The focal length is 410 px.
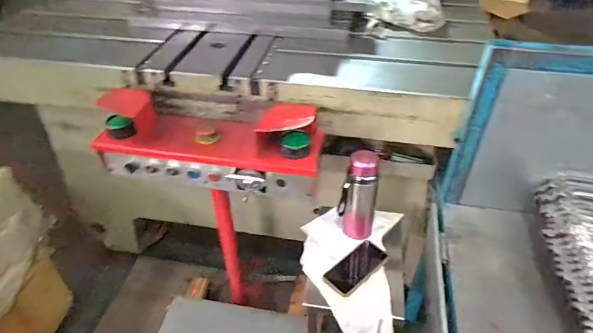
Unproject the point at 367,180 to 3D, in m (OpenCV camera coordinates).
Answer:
(0.169, 0.033, 0.971)

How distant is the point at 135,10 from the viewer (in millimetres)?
1225

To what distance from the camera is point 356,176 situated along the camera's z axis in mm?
955

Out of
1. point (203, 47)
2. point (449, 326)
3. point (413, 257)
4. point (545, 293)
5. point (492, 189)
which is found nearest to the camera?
point (449, 326)

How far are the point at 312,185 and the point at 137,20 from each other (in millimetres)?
747

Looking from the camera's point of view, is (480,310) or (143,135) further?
(143,135)

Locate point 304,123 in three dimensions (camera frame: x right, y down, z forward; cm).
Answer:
(1.8, -9.4, 87.8)

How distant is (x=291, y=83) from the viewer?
37.20 inches

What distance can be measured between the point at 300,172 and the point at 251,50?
1.073 feet

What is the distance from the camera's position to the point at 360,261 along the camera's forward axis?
3.699 ft

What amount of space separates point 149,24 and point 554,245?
123.5 cm

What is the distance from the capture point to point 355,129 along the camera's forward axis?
1.013m

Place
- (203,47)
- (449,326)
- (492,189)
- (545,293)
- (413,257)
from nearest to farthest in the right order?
1. (449,326)
2. (545,293)
3. (492,189)
4. (203,47)
5. (413,257)

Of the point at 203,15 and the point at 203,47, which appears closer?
the point at 203,47

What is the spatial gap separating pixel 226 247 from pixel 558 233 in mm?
821

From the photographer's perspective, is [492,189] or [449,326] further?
[492,189]

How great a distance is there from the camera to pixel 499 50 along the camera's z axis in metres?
0.765

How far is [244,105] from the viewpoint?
997 mm

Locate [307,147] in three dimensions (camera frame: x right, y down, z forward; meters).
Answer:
(0.025, -0.044, 0.961)

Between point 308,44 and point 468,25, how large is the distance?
49.8cm

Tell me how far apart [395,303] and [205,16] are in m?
1.093

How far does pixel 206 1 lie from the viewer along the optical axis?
140.6 cm

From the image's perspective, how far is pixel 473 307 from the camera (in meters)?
0.753
